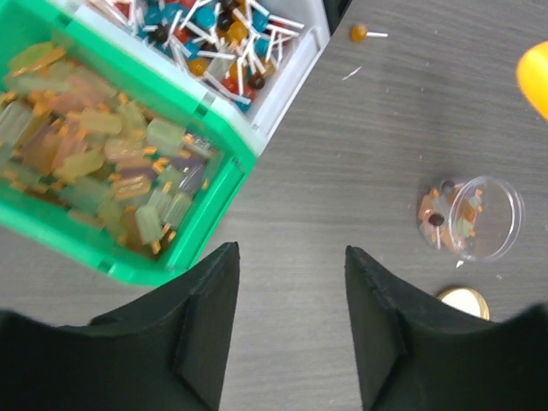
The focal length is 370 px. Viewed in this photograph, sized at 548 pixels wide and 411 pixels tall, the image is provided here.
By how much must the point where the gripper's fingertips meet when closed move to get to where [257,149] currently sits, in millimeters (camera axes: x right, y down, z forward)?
(-20, -63, 143)

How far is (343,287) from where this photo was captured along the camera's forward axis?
1.193 ft

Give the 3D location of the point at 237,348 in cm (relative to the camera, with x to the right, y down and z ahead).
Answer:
(-3.2, 13.0, 33.6)

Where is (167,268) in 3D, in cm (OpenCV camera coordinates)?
(-7.6, 4.5, 27.1)

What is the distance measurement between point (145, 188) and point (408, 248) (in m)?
0.265

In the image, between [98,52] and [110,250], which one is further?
[110,250]

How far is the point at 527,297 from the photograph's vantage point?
440mm

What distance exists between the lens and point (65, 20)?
8.52 inches

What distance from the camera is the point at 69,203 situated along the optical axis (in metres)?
0.278

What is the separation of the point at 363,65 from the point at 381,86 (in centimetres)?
2.7

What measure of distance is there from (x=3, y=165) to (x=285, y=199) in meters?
0.210

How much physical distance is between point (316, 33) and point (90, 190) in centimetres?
21.2

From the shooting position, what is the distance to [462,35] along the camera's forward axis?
1.276ft

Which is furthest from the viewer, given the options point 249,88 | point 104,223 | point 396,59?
point 396,59

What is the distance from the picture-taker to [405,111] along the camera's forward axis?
0.374 meters

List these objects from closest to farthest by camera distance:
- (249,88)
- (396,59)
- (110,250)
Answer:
(110,250)
(249,88)
(396,59)

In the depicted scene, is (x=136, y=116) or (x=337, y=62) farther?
(x=337, y=62)

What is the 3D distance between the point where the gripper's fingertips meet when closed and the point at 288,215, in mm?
194

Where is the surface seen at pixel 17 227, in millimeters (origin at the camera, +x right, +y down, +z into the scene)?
(-144, 12, 215)

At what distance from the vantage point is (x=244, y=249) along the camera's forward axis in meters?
0.333

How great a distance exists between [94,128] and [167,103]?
0.072 m

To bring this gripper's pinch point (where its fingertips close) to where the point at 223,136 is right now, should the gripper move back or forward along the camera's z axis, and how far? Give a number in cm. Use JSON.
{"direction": "forward", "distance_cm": 10.2}

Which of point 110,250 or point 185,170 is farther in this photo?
point 185,170

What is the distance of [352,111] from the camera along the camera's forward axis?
35.6 cm

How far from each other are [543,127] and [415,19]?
217mm

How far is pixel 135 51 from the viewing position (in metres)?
0.226

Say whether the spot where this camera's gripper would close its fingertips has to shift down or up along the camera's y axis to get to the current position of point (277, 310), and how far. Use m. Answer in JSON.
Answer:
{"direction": "down", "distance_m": 0.079}
